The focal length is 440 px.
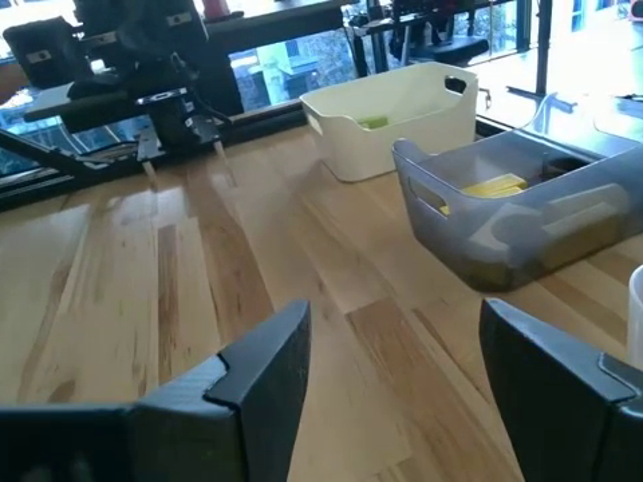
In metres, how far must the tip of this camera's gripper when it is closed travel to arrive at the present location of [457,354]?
0.177

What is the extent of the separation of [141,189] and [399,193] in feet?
1.222

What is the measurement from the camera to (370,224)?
0.418 metres

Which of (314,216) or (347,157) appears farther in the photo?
(347,157)

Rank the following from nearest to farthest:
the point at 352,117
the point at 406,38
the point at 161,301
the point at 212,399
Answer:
the point at 212,399, the point at 161,301, the point at 352,117, the point at 406,38

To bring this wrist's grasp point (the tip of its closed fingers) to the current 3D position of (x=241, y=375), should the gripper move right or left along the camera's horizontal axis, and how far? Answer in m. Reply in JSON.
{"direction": "left", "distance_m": 0.032}

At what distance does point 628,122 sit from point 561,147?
68 millimetres

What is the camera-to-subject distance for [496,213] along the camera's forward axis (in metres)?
0.257

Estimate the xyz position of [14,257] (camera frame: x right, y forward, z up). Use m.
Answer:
(-0.344, 0.515, -0.019)

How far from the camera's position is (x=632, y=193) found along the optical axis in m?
0.281

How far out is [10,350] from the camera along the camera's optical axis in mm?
368

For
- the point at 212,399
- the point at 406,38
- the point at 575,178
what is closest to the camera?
the point at 212,399

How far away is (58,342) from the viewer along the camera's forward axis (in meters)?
0.363

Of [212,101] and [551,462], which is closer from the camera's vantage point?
[551,462]

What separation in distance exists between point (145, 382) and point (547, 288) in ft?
0.938

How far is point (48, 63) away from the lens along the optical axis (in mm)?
477

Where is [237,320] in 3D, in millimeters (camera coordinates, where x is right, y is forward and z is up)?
(-63, 339, -61)

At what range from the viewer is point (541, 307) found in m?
0.279

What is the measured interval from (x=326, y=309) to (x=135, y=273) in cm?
20.9

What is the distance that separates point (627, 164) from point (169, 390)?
1.010 ft

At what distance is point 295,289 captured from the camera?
0.357m

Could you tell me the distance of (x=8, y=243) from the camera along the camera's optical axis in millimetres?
556

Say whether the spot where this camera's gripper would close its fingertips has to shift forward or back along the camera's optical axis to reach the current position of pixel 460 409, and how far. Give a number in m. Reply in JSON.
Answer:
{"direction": "forward", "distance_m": 0.124}

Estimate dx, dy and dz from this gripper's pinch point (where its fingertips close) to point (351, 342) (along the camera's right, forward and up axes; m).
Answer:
(0.001, 0.186, -0.050)

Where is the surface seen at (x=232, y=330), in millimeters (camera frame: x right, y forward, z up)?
(-66, 331, -67)

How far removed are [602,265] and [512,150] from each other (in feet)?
0.482
